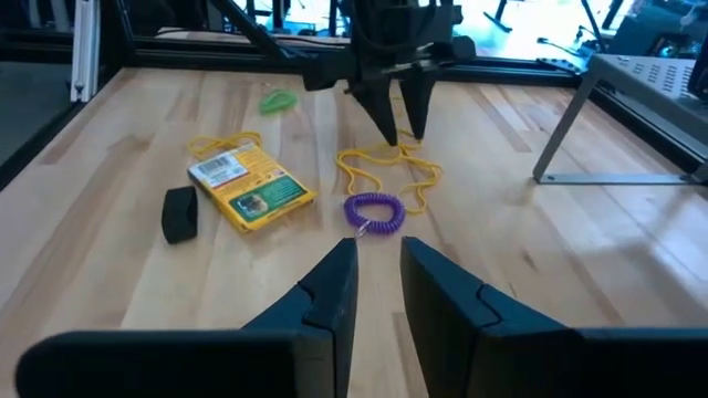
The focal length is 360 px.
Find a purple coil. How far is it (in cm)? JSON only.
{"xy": [372, 198], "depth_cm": 33.7}
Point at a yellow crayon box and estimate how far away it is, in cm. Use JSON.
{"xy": [254, 191], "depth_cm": 32.3}
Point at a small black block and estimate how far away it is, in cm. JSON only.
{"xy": [180, 197], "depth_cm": 29.3}
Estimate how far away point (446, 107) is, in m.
0.51
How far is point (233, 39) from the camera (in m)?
0.60
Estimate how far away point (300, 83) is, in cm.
53.0
